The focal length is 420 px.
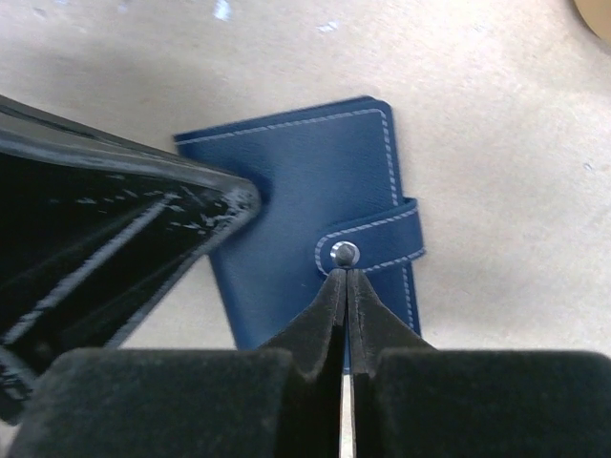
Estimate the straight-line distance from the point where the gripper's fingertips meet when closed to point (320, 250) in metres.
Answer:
0.01

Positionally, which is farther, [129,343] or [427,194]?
[129,343]

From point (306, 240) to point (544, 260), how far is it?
0.10 metres

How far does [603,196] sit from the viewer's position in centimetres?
16.1

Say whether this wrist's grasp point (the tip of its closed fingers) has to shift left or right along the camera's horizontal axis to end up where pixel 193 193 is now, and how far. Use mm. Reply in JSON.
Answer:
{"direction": "left", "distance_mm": 47}

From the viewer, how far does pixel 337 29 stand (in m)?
0.15

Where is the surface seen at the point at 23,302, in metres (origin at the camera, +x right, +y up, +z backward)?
(-0.061, -0.016, -0.097)

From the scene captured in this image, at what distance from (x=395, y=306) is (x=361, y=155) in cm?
6.3

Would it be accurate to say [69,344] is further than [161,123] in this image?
No

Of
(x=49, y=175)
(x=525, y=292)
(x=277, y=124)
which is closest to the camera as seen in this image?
(x=49, y=175)

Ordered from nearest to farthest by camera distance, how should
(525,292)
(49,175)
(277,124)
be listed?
(49,175), (277,124), (525,292)

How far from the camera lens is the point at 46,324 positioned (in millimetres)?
101

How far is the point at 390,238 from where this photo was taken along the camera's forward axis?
153 mm

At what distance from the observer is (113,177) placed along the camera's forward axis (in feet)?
0.35

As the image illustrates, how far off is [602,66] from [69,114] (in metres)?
0.20

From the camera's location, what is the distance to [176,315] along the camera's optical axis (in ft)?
0.60

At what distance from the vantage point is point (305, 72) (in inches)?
6.01

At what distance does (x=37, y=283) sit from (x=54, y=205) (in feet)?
0.06

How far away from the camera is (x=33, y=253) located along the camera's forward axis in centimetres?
10.1

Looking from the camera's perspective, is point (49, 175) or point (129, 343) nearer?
point (49, 175)

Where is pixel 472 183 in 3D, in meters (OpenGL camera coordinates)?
(0.068, 0.018, -0.162)

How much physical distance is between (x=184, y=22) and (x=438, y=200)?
0.11 meters

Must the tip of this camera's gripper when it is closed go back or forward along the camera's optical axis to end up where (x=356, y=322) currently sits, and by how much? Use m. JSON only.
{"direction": "back", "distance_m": 0.055}

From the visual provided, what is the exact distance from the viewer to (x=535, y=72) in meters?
0.15

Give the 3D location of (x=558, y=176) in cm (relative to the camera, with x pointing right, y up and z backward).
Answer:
(10.4, 2.1, -15.9)

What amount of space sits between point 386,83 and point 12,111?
0.367ft

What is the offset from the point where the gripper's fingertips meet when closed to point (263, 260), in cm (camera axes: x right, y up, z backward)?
(-3.1, 0.5, -1.4)
